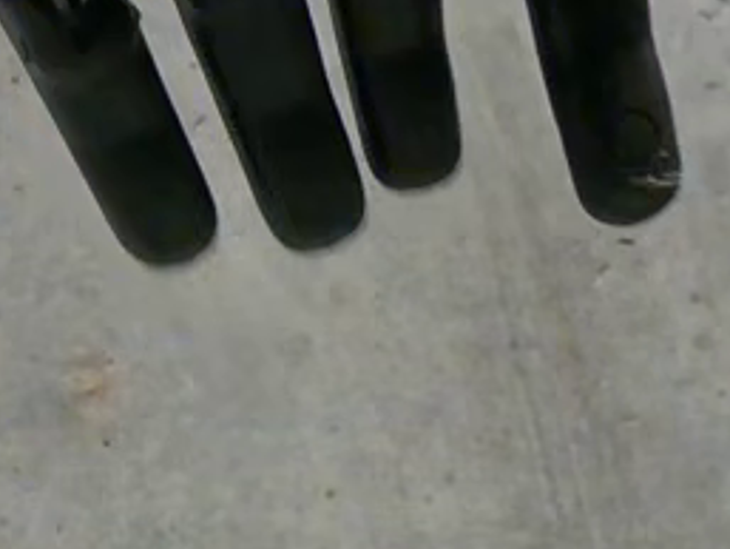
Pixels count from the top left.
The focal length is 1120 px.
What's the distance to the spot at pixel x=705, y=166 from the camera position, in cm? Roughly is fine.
The depth is 70 centimeters.
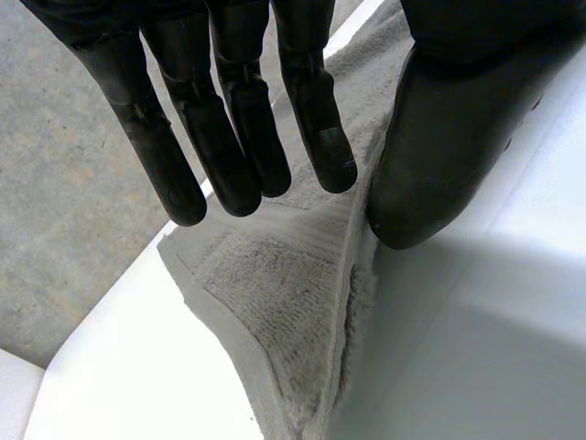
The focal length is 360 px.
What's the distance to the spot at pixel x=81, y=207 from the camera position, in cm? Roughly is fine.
The depth is 54 centimeters.
